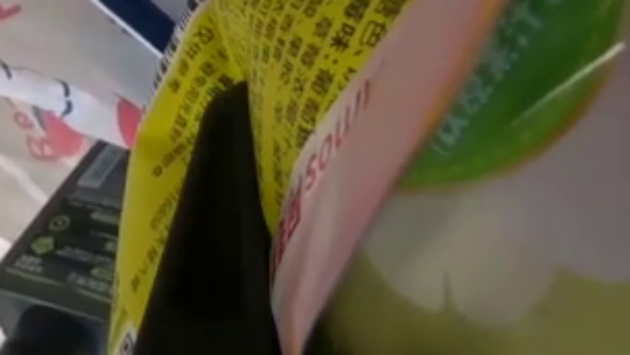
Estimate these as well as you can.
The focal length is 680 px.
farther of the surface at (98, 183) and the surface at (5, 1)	surface at (98, 183)
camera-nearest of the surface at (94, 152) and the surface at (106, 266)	surface at (106, 266)
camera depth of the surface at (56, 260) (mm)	243
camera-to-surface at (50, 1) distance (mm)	234
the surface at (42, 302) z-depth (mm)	231
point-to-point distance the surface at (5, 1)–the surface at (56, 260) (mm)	96
